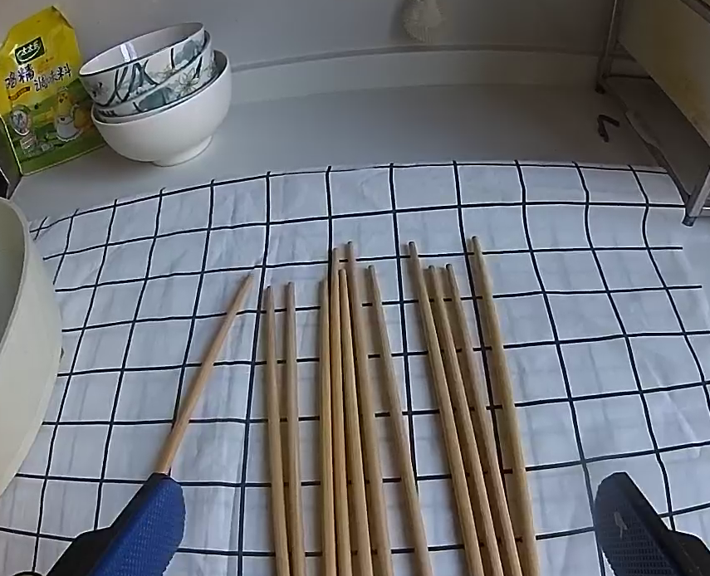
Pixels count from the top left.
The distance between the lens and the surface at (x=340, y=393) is 29.0 centimeters.
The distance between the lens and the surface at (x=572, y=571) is 21.4 centimeters.
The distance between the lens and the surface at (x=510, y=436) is 26.3 centimeters.
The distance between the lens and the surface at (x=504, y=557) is 22.4 centimeters.
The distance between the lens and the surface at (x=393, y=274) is 34.7 centimeters.
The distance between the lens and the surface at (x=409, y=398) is 28.9 centimeters.
